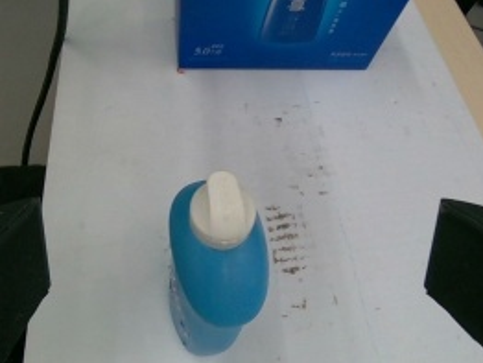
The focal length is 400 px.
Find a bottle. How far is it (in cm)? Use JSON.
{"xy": [220, 277], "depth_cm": 20.3}
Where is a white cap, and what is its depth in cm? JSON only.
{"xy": [222, 203], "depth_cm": 18.8}
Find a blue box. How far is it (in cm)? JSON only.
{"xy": [266, 19], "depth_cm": 43.8}
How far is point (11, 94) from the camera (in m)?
1.277
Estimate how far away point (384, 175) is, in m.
0.440
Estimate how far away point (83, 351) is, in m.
0.334
